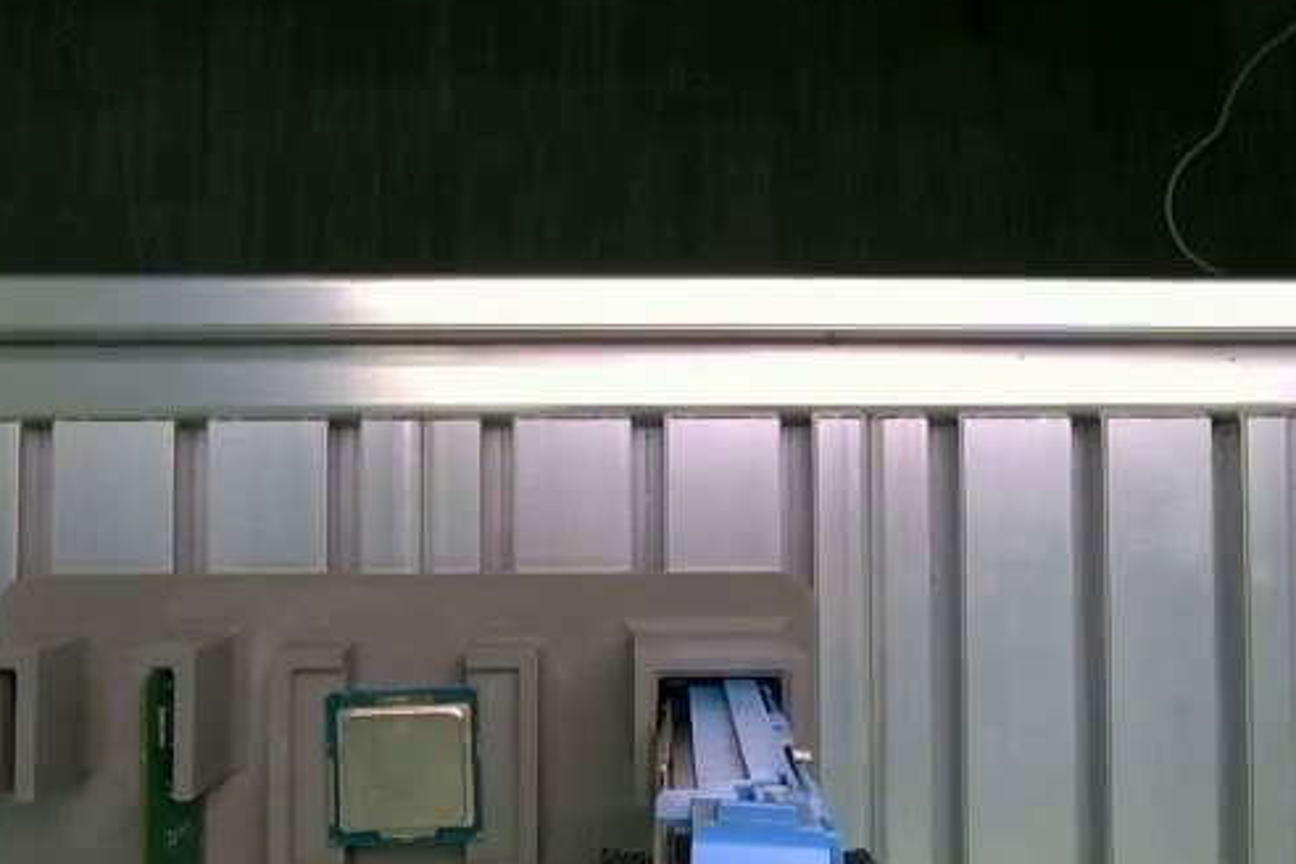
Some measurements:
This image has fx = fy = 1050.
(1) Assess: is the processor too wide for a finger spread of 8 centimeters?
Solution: nope
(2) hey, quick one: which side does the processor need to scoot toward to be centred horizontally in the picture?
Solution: right
